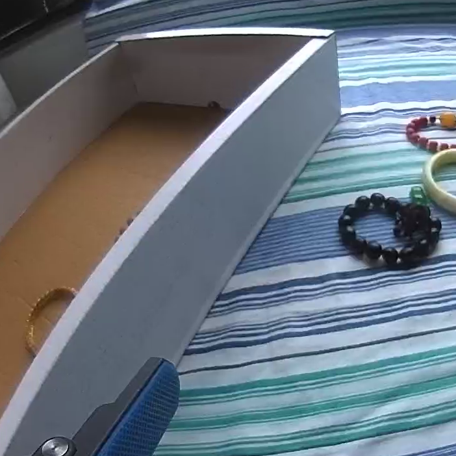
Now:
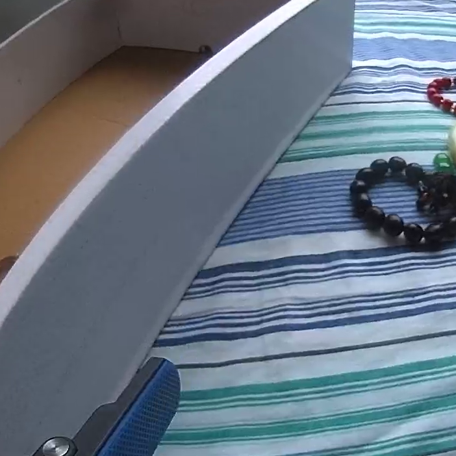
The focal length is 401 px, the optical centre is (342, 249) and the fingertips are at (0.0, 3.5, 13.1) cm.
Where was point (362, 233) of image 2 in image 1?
[349, 258]
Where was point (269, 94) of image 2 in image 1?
[267, 149]
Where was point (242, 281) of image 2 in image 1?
[253, 301]
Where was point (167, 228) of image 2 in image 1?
[192, 261]
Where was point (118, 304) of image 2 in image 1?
[156, 319]
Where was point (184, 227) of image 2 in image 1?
[205, 260]
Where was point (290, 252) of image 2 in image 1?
[291, 276]
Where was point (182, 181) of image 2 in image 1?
[202, 224]
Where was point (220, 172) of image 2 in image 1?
[232, 215]
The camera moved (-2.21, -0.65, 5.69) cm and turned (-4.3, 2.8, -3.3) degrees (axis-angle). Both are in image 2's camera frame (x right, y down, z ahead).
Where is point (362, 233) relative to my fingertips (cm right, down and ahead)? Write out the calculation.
Match in image 1: (349, 258)
Lens distortion: small
With the camera's turn undone = (349, 258) rotated by (4.3, -2.8, 3.3) degrees = (330, 228)
Shift in x = 330 - 362 = -32 px
Pixels from centre = 330 - 342 = -12 px
Depth = (focal length * move right - pixels from centre * move ahead) / shift = (401 * (-2.21) - (-12) * 5.69) / (-32) = (-886.21 - (-68.28)) / (-32) = -817.93 / (-32) = 25.6 cm
Right of the camera = (x - centre x) * depth / focal length = (362 - 342) * 25.6 / 401 = 1.3 cm
Down from the camera = (y - centre y) * depth / focal length = (233 - 249) * 25.6 / 401 = -1.0 cm
Offset = (right, down, depth) - fingertips = (1.3, -1.0, 25.6) - (0.0, 3.5, 13.1) = (1.3, -4.5, 12.5) cm
If I closed now, would that point be between the fingertips? no
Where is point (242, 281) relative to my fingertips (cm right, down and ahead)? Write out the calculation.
Match in image 1: (253, 301)
Lens distortion: small
With the camera's turn undone = (253, 301) rotated by (4.3, -2.8, 3.3) degrees = (231, 265)
Shift in y = 265 - 281 = -16 px
Pixels from centre = 265 - 249 = 16 px
Depth = (focal length * move down - pixels from centre * move ahead) / shift = (401 * (-0.65) - 16 * 5.69) / (-16) = (-260.65 - 91.04) / (-16) = -351.69 / (-16) = 22.0 cm
Right of the camera = (x - centre x) * depth / focal length = (242 - 342) * 22.0 / 401 = -5.5 cm
Down from the camera = (y - centre y) * depth / focal length = (281 - 249) * 22.0 / 401 = 1.8 cm
Offset = (right, down, depth) - fingertips = (-5.5, 1.8, 22.0) - (0.0, 3.5, 13.1) = (-5.5, -1.7, 8.9) cm
If I closed now, would that point be between the fingertips? no
